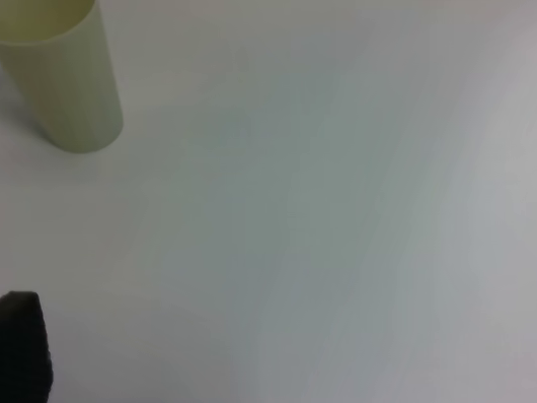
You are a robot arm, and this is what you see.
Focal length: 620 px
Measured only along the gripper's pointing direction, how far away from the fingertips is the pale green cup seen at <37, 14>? 12.6 inches.
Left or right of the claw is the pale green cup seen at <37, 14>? Left.
